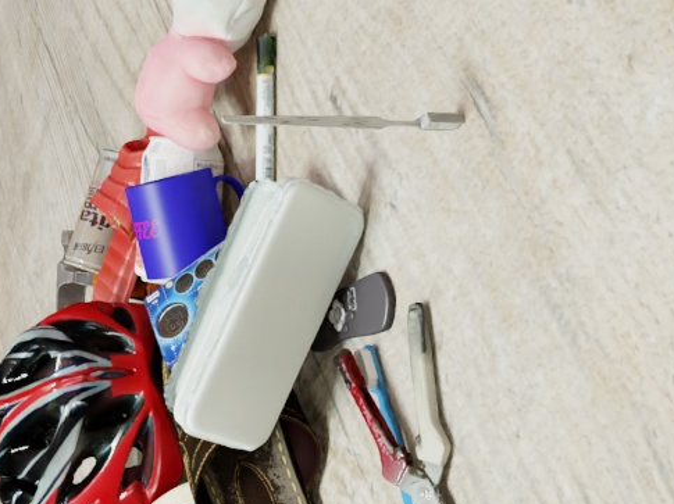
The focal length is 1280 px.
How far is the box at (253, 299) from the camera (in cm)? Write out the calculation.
Opposite edges: (316, 183), (200, 439)
Real size ≈ 21.9 cm
Apparent size = √((316 - 200)² + (439 - 183)²) = 281 px
Depth = focal length · real size / apparent size = 1280 · 21.9 / 281 = 99.8 cm
